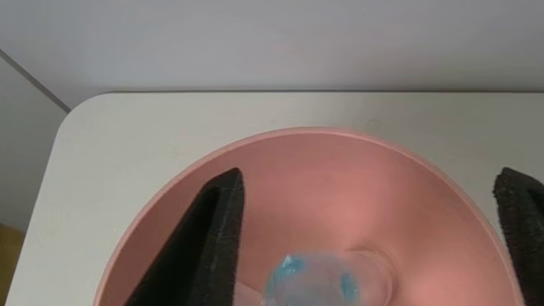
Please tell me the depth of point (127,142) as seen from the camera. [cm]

about 30.8 cm

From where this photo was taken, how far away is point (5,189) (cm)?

about 58.3 cm

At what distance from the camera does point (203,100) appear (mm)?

about 307 mm

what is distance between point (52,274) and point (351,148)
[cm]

about 18.8 cm

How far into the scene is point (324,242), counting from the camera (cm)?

about 22.9 cm

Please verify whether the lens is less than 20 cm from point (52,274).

no

